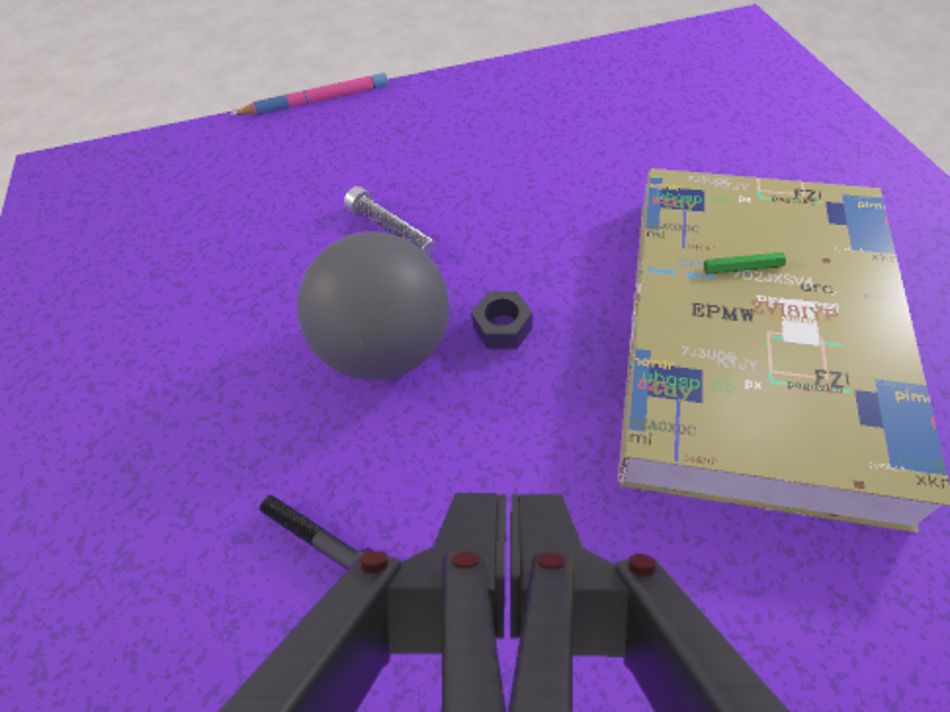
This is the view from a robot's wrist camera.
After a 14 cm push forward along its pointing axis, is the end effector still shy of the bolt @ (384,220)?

yes

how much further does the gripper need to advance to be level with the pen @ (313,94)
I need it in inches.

12.9

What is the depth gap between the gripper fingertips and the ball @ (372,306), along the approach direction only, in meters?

0.123

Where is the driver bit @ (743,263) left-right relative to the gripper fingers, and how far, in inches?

right by 4.2

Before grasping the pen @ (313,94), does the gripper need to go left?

yes

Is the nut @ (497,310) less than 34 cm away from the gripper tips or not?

yes

